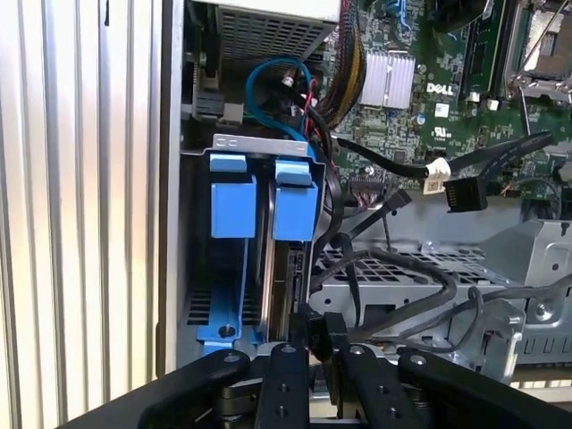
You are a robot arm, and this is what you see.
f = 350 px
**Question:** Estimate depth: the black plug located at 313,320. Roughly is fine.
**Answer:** The depth is 157mm.

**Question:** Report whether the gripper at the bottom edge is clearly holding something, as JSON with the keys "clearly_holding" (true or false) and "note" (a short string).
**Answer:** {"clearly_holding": false, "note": "The gripper's tips are close to black cables and the drive bay, but no clear grasp can be seen."}

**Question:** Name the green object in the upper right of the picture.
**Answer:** It is a green computer circuit board with a white Dell logo printed on it.

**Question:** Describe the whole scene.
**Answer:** The photo looks down into an open Dell computer case with a green circuit board, a metal chassis, loose black cables and blue plastic drive-bay parts. A ridged, light-coloured surface runs down the left side. A black gripper reaches in from the bottom edge.

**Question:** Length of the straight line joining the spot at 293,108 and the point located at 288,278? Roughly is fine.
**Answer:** It comes to 116mm.

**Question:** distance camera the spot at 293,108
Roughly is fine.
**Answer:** The camera is 235mm from the spot at 293,108.

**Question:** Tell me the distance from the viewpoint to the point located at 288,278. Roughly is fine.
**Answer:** Roughly 183mm from the viewpoint.

